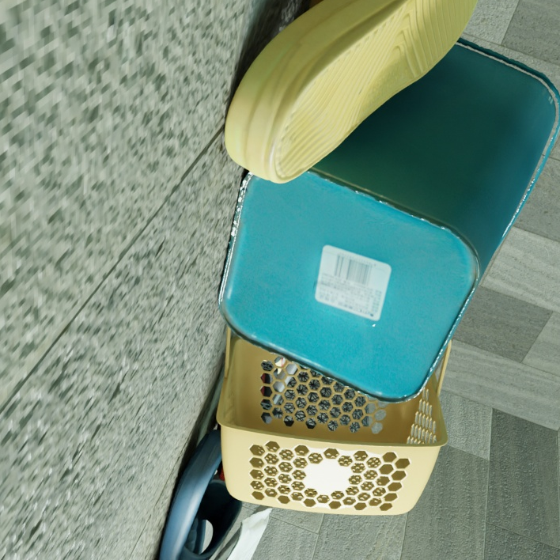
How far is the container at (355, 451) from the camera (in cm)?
61.3
